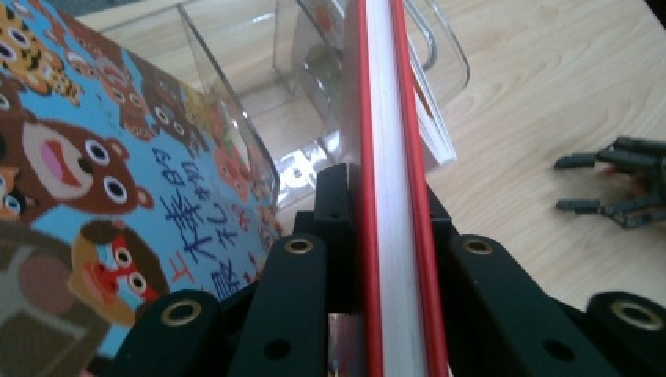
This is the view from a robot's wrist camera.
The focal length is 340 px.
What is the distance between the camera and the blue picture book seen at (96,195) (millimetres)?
131 mm
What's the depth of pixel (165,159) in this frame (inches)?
7.6 in
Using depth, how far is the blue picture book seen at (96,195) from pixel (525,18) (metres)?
0.554 m
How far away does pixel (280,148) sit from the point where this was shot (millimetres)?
357 mm
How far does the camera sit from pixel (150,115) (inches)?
8.0 in
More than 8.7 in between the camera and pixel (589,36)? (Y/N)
Y
